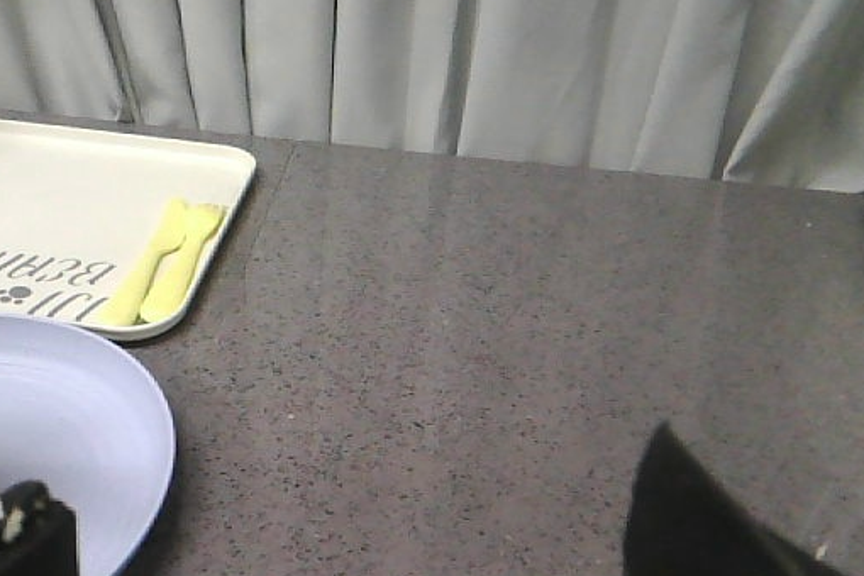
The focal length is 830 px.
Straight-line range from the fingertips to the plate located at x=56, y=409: 342mm.
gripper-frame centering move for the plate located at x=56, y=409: 144mm left / 128mm down.
